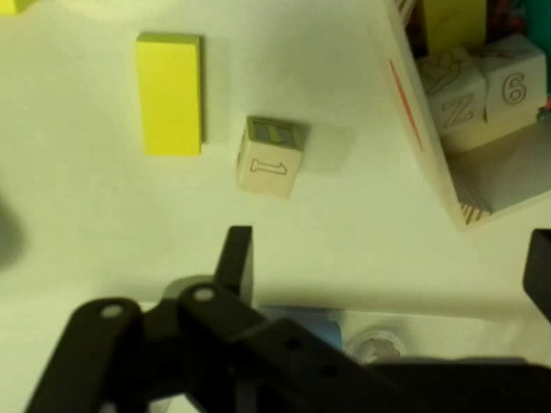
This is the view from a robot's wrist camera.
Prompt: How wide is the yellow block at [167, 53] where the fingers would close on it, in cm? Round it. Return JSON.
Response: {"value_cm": 3}

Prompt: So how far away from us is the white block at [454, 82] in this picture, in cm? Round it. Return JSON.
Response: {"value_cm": 23}

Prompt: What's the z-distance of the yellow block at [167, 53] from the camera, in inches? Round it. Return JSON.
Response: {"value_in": 9}

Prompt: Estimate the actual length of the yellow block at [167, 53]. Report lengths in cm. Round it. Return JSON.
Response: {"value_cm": 6}

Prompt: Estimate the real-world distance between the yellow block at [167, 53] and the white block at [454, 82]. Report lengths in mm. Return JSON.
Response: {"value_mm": 135}

